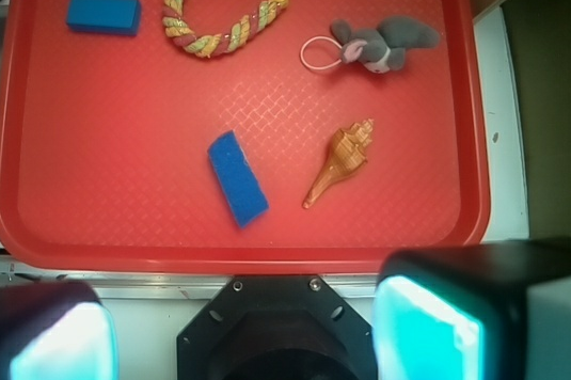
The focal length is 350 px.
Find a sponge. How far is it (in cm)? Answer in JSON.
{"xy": [238, 178], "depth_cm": 27.2}
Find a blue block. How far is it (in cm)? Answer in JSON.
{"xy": [105, 14], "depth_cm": 29.2}
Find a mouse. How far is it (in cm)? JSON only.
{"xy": [379, 45], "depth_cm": 26.1}
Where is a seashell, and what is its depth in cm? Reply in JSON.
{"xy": [343, 162], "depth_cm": 27.5}
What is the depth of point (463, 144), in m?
0.289
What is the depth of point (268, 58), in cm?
29.8
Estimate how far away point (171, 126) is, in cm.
29.2
